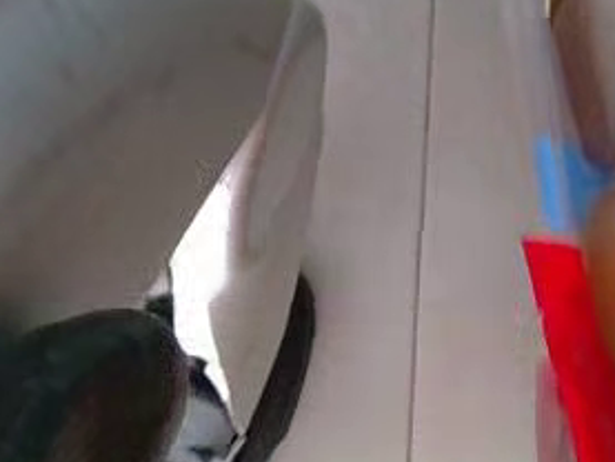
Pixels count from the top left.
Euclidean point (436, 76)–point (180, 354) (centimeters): 48.5
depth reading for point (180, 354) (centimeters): 10.2
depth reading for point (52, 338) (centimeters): 8.1
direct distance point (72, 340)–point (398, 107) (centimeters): 50.1
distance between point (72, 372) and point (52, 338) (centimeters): 0.5
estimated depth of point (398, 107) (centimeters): 56.8
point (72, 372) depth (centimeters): 7.7
